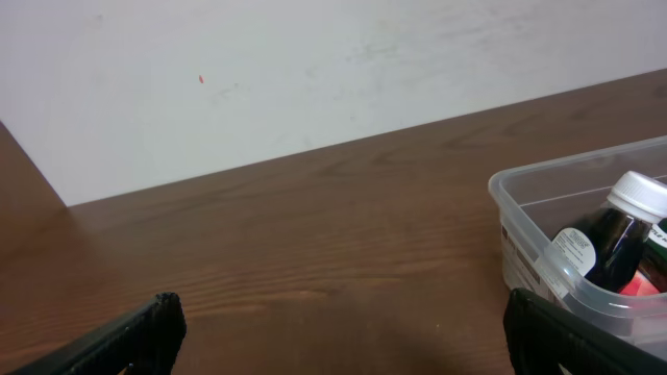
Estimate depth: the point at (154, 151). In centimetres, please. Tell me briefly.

Around 59.9 centimeters.

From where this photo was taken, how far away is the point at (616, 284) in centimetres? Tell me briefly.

That's 20.7 centimeters.

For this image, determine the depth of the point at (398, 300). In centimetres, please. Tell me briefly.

Somewhere near 30.0 centimeters.

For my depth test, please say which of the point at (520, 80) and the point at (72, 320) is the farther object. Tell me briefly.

It's the point at (520, 80).

